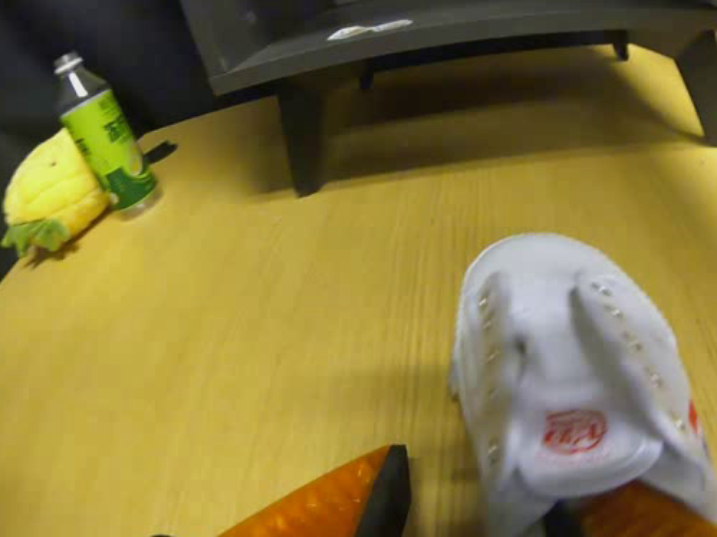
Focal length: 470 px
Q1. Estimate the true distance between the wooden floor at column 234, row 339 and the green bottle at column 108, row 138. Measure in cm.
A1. 31.9 centimeters

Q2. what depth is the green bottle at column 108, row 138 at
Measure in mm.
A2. 435 millimeters

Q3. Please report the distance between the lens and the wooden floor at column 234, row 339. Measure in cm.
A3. 28.3 centimeters

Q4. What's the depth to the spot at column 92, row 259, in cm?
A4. 44.4 centimeters

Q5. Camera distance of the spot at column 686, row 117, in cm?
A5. 33.1 centimeters

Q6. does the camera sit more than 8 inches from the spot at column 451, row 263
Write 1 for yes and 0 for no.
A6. 1

